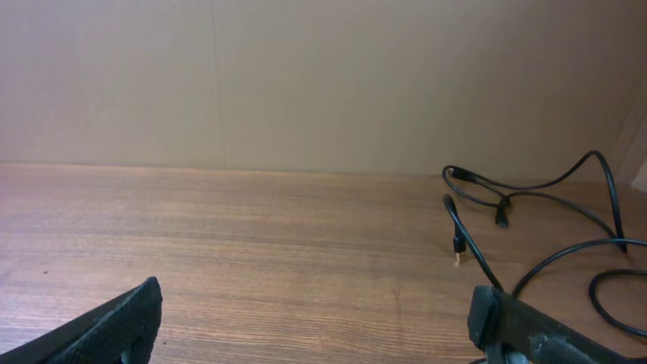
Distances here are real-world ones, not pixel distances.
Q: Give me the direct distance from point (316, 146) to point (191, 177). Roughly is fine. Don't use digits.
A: ten inches
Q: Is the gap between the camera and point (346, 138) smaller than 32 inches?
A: yes
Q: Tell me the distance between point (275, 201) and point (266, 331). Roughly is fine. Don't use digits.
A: ten inches
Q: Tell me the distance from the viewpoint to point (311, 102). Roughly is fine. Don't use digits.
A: twenty-three inches
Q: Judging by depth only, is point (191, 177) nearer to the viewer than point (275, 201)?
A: no
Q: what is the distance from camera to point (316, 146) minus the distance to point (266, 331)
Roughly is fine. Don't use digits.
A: twelve inches
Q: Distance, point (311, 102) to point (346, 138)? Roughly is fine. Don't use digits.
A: four inches
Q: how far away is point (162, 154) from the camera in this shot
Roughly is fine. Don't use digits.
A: twenty-six inches
